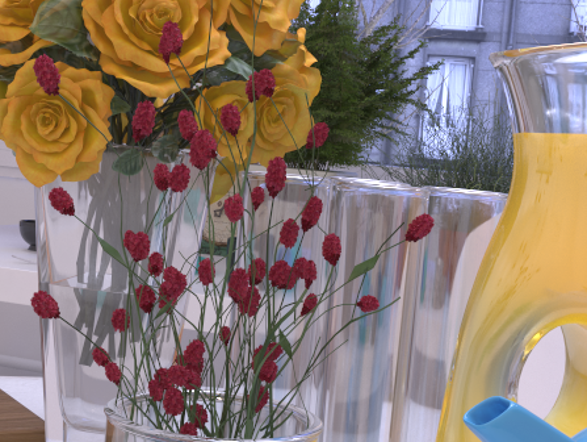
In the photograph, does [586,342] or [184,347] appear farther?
[184,347]

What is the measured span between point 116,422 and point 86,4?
0.24 m

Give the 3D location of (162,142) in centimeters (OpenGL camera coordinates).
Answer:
(-7, 4, -61)

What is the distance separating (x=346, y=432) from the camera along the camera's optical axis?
0.55 metres

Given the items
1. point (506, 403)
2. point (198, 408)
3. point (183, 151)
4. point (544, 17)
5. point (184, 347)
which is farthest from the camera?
point (544, 17)

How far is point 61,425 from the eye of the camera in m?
0.65

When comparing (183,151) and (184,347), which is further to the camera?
(184,347)

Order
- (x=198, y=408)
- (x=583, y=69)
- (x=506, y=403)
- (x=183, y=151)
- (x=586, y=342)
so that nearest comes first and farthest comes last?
1. (x=506, y=403)
2. (x=198, y=408)
3. (x=583, y=69)
4. (x=586, y=342)
5. (x=183, y=151)

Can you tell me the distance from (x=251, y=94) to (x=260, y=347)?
4.0 inches

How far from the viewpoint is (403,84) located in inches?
80.5

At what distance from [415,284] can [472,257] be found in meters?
0.05

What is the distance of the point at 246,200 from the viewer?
0.58 metres

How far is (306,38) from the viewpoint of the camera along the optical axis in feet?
6.84

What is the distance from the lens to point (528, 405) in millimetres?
1245

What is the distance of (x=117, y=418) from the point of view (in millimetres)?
382

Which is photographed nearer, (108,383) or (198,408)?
(198,408)

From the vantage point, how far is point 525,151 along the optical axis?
0.53 m

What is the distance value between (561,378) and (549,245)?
741 mm

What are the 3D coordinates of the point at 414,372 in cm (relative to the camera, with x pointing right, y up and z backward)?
(6, -8, -60)

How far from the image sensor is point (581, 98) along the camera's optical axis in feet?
1.67

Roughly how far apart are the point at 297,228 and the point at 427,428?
0.21 m

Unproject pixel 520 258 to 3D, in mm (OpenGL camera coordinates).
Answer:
(101, -16, -521)

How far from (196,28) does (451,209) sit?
0.51 feet
